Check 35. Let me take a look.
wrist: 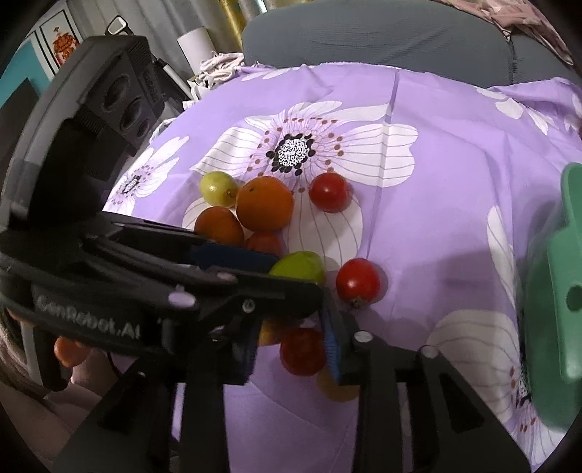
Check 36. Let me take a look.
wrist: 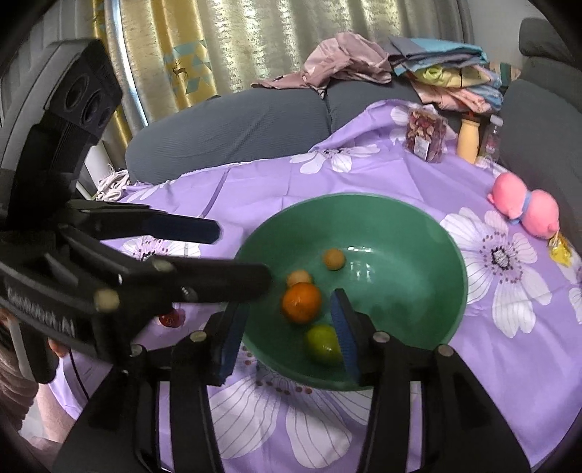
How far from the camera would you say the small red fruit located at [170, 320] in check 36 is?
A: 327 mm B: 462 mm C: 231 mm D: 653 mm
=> C
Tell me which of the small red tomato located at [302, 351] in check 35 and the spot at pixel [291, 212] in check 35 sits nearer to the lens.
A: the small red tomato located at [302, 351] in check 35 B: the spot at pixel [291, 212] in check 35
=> A
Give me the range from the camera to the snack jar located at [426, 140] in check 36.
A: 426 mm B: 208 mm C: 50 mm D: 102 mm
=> A
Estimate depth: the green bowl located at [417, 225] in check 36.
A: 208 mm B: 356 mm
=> A
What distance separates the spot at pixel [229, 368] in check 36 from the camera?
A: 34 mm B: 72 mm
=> B
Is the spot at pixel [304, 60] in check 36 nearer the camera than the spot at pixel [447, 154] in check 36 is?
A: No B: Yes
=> A
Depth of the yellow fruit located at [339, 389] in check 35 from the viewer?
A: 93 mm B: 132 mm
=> A
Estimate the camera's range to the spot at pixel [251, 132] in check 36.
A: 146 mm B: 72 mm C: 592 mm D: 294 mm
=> C
